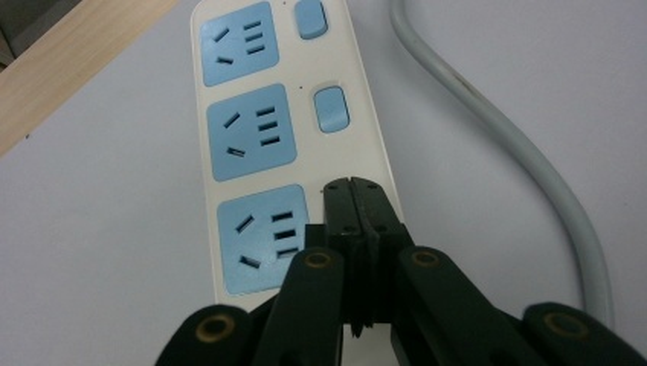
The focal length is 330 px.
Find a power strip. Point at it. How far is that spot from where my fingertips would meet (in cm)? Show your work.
Where the fingertips would meet: at (353, 202), depth ≈ 11.2 cm
Power strip: at (290, 145), depth ≈ 12.3 cm
Ahead = object depth − fingertip depth = 12.3 − 11.2 = 1.1 cm
Right of the fingertips ≈ -2.2 cm
Down from the fingertips ≈ -2.0 cm
Distance = √(ahead² + right² + down²) = √(1.1² + (-2.2)² + (-2.0)²) = 3.2 cm
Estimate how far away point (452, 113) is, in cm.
14.3
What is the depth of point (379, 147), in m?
0.116
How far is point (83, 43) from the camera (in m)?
0.240
